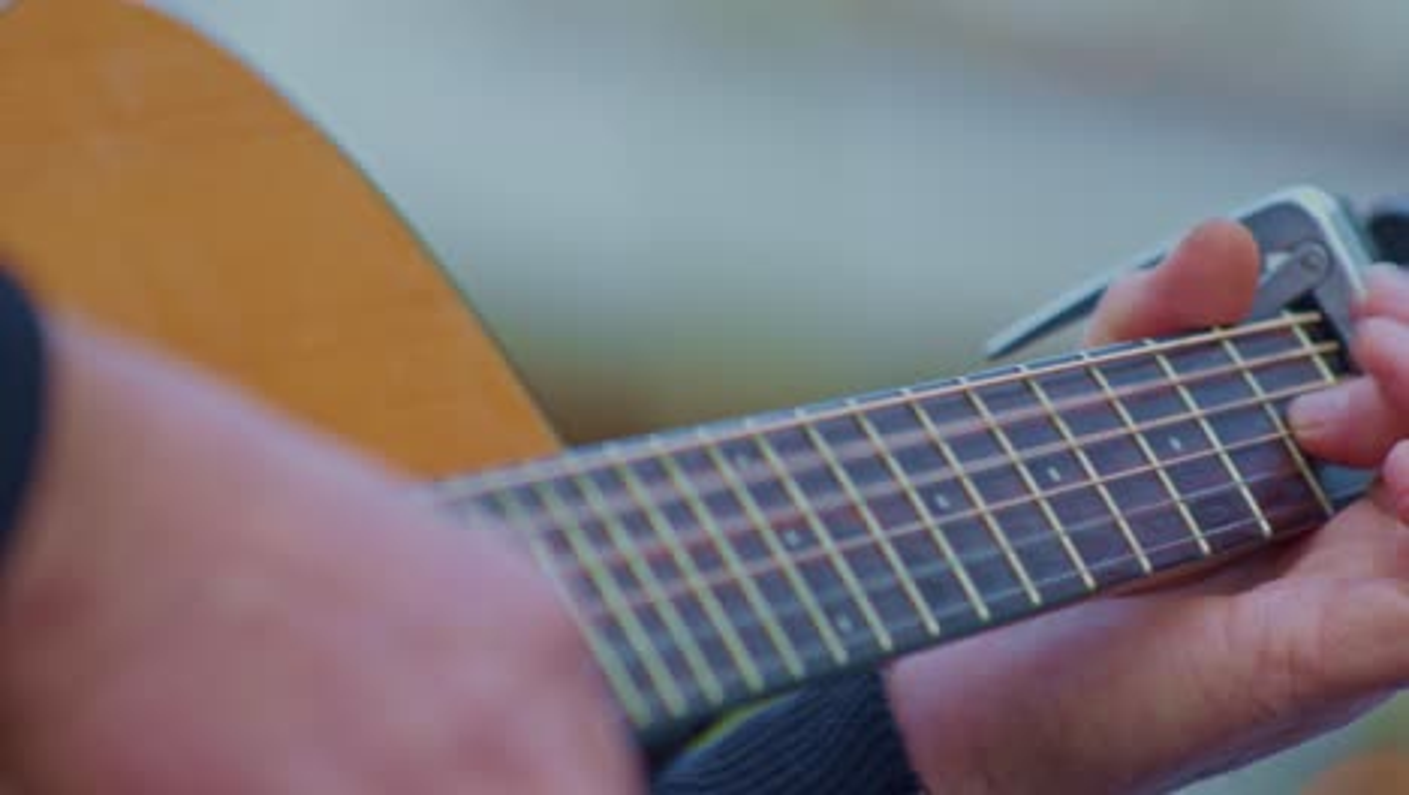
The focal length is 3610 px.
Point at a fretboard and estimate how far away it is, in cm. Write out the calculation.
Position in the image: (910, 513)
Edge pixels: (567, 585), (1335, 377)
Span in the image = √((1335 - 567)² + (585 - 377)²) = 796 px
Real span ≈ 29.0 cm
Depth = focal length × real span / span in the image = 3610 × 29.0 / 796 = 131.5 cm
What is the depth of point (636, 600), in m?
1.186
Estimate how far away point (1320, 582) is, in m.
1.520
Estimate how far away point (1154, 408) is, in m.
1.478
